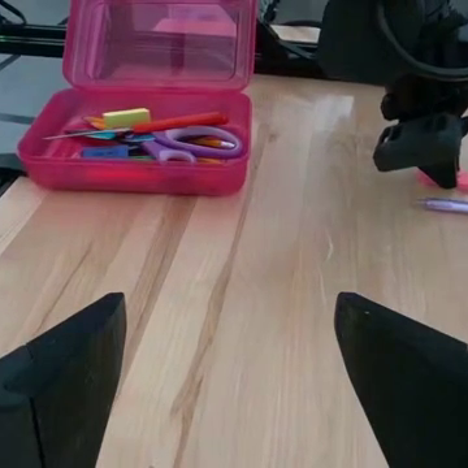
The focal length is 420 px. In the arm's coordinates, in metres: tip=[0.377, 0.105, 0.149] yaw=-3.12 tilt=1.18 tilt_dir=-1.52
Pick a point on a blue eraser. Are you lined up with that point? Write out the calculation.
Blue eraser: at (99, 151)
Spot straight below the gripper: below the picture
Gap right in the picture: about -0.108 m
Gap up in the picture: about 0.293 m
Picture right, in the arm's axes = (cos(yaw), sin(yaw)) = (cos(-3.12), sin(-3.12)) = (-1.000, -0.022)
Picture up, in the arm's axes = (-sin(yaw), cos(yaw)) = (0.022, -1.000)
Move = gap right * picture right + gap up * picture up = -0.108 * (-1.000, -0.022) + 0.293 * (0.022, -1.000) = (0.114, -0.291) m
Target = tip + move = (0.377, 0.105) + (0.114, -0.291) = (0.491, -0.186) m
Length of the move = sqrt(0.114^2 + (-0.291)^2) = 0.313 m
Lined up (within 0.02 m)? 0.313 >= 0.02, so no
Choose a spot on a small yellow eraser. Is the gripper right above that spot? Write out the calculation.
Small yellow eraser: at (118, 118)
Spot straight below the gripper: below the picture
Gap right in the picture: about -0.094 m
Gap up in the picture: about 0.343 m
Picture right, in the arm's axes = (cos(yaw), sin(yaw)) = (cos(-3.12), sin(-3.12)) = (-1.000, -0.022)
Picture up, in the arm's axes = (-sin(yaw), cos(yaw)) = (0.022, -1.000)
Move = gap right * picture right + gap up * picture up = -0.094 * (-1.000, -0.022) + 0.343 * (0.022, -1.000) = (0.102, -0.341) m
Target = tip + move = (0.377, 0.105) + (0.102, -0.341) = (0.479, -0.236) m
Length of the move = sqrt(0.102^2 + (-0.341)^2) = 0.356 m
Lined up (within 0.02 m)? 0.356 >= 0.02, so no
